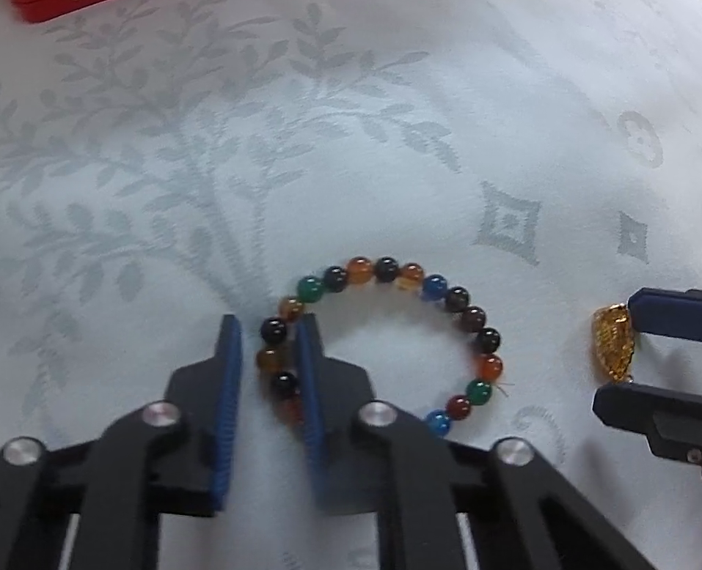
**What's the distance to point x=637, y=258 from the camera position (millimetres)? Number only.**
159

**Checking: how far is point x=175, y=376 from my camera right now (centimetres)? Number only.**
9.5

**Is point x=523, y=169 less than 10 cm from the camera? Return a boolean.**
false

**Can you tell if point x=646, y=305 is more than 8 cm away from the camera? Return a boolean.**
true

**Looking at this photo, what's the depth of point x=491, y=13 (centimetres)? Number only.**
19.4

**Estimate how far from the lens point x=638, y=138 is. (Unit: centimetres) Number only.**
18.3

